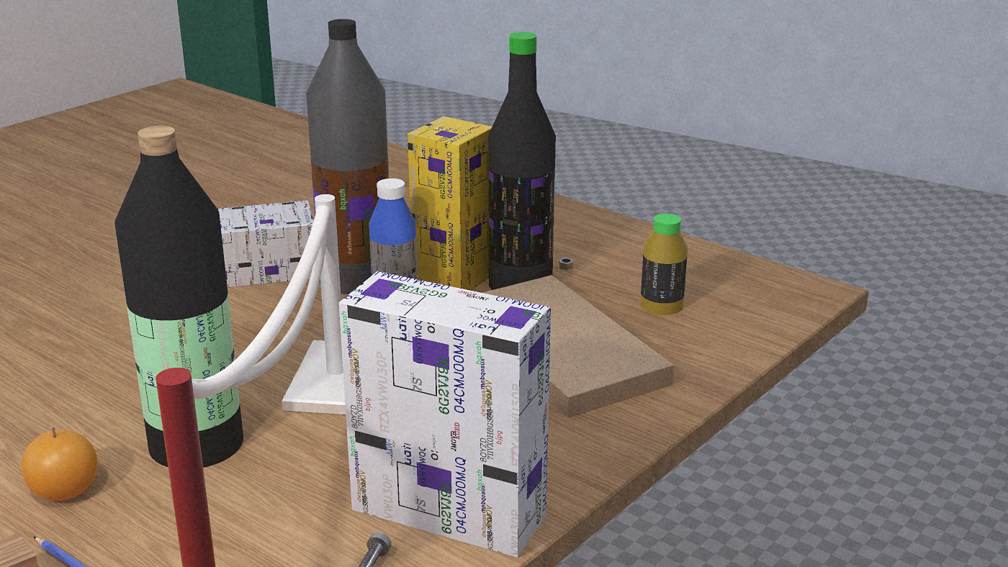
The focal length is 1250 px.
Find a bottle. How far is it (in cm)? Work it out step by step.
Pixel: (393, 232)
Edge pixels: (369, 229), (415, 228)
Size in pixels = sqrt((415 - 369)**2 + (229 - 228)**2) = 46 px
Real size ~ 5.0 cm
Depth = focal length * real size / size in pixels = 1250 * 5.0 / 46 = 135.9 cm
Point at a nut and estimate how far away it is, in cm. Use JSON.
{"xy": [566, 263], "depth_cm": 151.5}
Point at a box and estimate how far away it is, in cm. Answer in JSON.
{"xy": [450, 201], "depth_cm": 140.6}
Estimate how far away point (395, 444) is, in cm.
103.4
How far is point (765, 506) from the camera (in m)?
2.407
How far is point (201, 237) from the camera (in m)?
1.057
